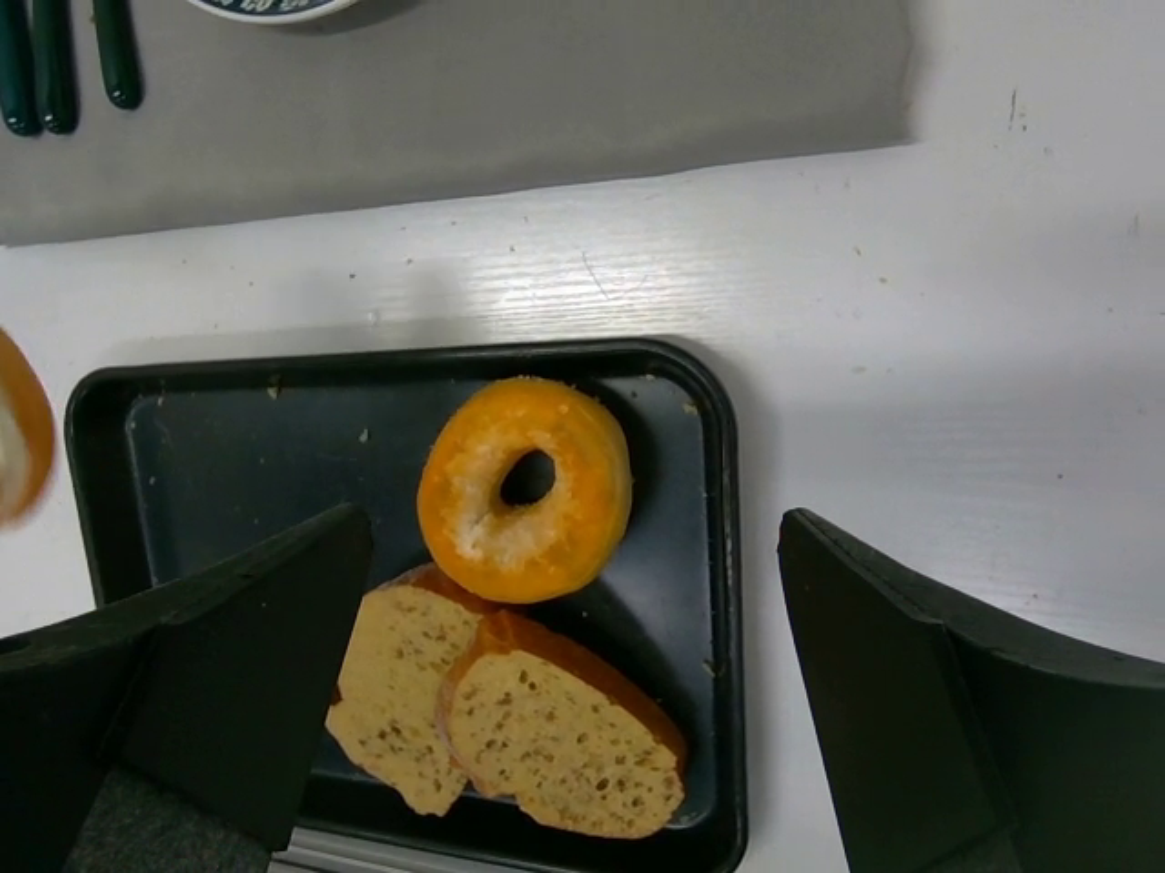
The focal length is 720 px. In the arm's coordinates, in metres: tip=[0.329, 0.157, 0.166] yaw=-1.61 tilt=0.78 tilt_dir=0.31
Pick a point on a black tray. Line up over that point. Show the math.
Black tray: pixel (195, 459)
Where the gripper would land: (703, 427)
Gap right in the picture ≈ -0.265 m
Gap up in the picture ≈ -0.028 m
Picture right, in the arm's axes = (cos(yaw), sin(yaw)) = (cos(-1.61), sin(-1.61)) = (-0.039, -0.999)
Picture up, in the arm's axes = (-sin(yaw), cos(yaw)) = (0.999, -0.039)
Move = gap right × picture right + gap up × picture up = -0.265 × (-0.039, -0.999) + (-0.028) × (0.999, -0.039) = (-0.018, 0.266) m
Goal = tip + move = (0.329, 0.157) + (-0.018, 0.266) = (0.311, 0.423) m
Distance to move = √((-0.018)² + 0.266²) = 0.267 m
Lined up already (within 0.02 m)? 0.267 ≥ 0.02, so no
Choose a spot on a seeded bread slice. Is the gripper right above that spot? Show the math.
Seeded bread slice: pixel (548, 728)
Where the gripper would land: (703, 427)
Gap right in the picture ≈ -0.055 m
Gap up in the picture ≈ -0.122 m
Picture right, in the arm's axes = (cos(yaw), sin(yaw)) = (cos(-1.61), sin(-1.61)) = (-0.039, -0.999)
Picture up, in the arm's axes = (-sin(yaw), cos(yaw)) = (0.999, -0.039)
Move = gap right × picture right + gap up × picture up = -0.055 × (-0.039, -0.999) + (-0.122) × (0.999, -0.039) = (-0.120, 0.060) m
Goal = tip + move = (0.329, 0.157) + (-0.120, 0.060) = (0.209, 0.217) m
Distance to move = √((-0.120)² + 0.060²) = 0.134 m
Lined up (within 0.02 m)? 0.134 ≥ 0.02, so no
